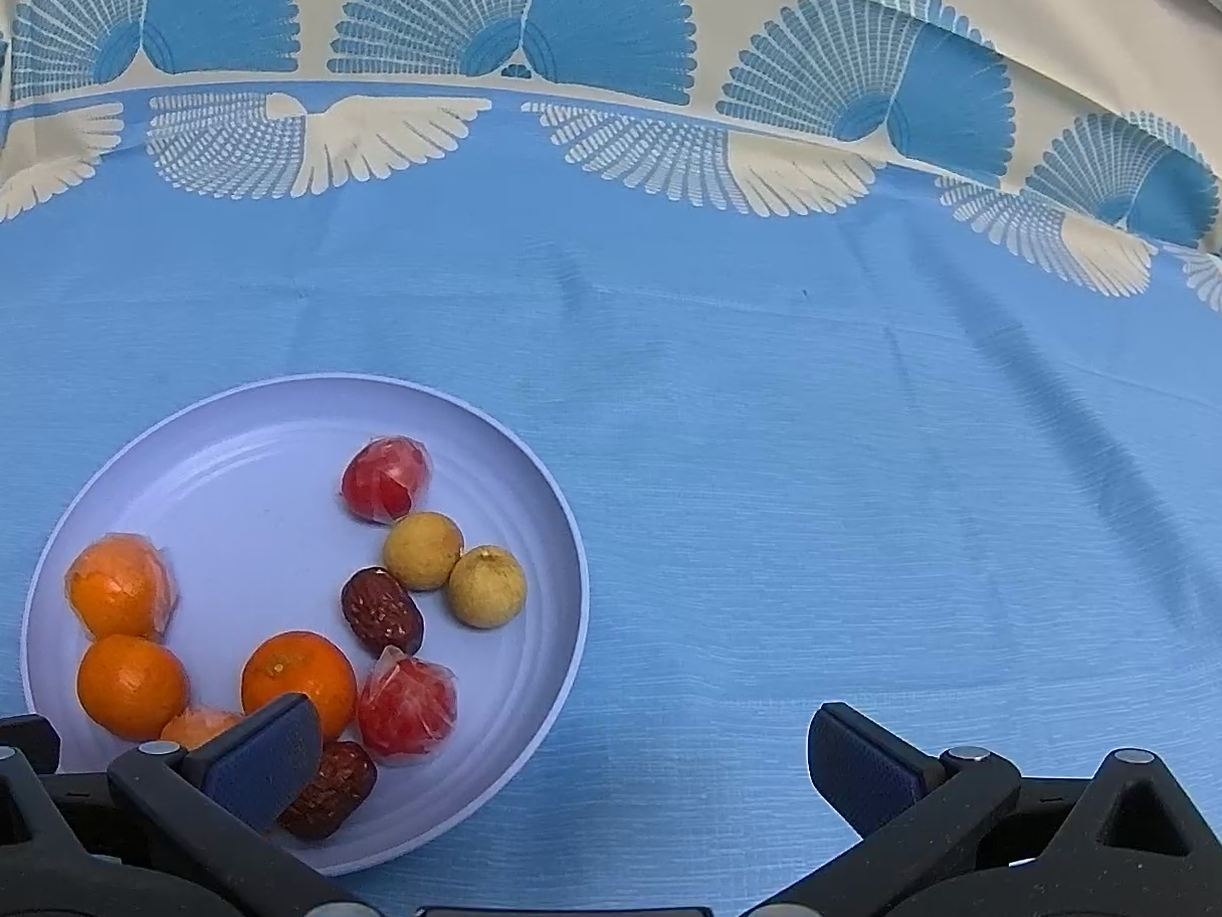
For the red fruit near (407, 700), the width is 29mm.
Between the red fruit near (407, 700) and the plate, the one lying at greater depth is the plate.
